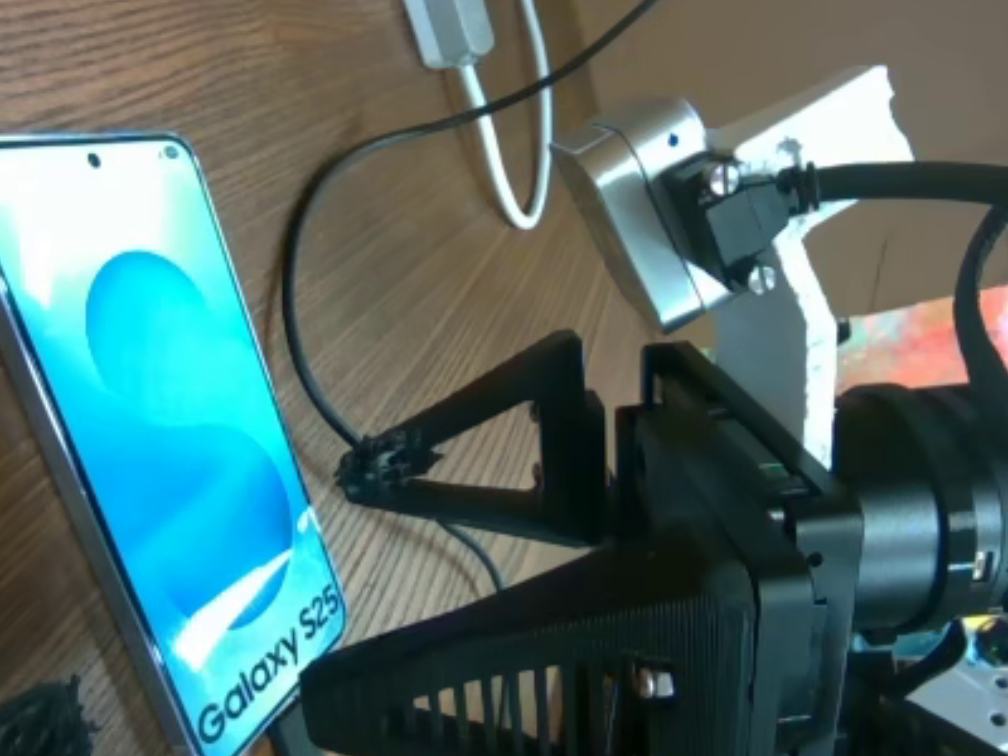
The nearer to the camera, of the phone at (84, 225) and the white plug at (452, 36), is the phone.
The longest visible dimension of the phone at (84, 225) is 14.4 centimeters.
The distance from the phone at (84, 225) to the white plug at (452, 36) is 25.6 centimeters.
